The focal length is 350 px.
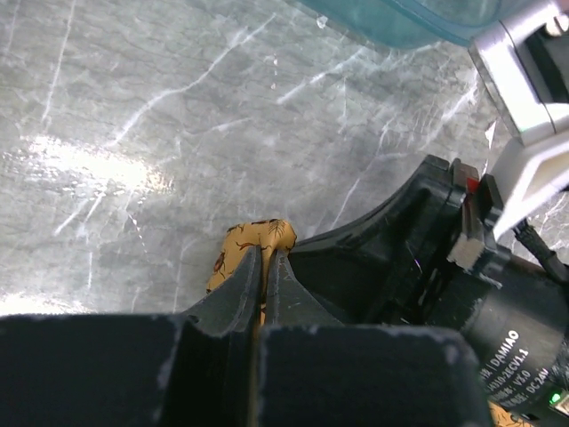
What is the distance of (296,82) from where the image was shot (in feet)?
0.759

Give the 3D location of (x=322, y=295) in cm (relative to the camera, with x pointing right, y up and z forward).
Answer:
(1.8, -3.7, 16.0)

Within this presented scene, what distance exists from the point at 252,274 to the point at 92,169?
12.9cm

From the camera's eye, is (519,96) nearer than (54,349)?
No

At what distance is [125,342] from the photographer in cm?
3.3

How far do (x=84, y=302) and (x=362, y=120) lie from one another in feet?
0.692

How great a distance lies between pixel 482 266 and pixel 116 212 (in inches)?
6.99

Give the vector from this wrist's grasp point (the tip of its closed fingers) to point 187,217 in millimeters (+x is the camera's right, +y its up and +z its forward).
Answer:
(-51, 17, 57)

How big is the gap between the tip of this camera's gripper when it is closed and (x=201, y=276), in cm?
7.7

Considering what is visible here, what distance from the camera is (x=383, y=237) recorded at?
130 millimetres

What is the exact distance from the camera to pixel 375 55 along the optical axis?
255 mm

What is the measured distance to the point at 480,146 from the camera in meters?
0.295

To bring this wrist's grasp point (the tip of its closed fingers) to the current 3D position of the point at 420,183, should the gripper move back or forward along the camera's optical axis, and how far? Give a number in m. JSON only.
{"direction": "back", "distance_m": 0.035}

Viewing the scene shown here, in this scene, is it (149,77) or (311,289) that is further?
(149,77)

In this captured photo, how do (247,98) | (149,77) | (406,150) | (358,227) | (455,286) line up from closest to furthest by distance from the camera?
(455,286)
(358,227)
(149,77)
(247,98)
(406,150)

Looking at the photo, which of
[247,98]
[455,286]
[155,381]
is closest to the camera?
[155,381]

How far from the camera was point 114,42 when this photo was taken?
7.52 inches

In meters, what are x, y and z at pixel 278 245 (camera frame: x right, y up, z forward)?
(-0.002, -0.012, 0.145)

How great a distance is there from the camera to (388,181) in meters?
0.260

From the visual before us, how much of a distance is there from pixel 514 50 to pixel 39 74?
0.211 metres

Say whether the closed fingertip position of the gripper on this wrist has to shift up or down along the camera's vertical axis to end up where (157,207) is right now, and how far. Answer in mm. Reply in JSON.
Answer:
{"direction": "up", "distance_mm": 22}

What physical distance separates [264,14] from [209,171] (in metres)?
0.108

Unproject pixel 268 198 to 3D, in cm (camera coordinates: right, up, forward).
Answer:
(-0.9, 1.1, 22.5)

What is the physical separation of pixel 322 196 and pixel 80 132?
0.490 ft

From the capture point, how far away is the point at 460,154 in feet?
0.941

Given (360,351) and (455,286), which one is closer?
(360,351)

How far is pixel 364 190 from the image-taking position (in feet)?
0.827
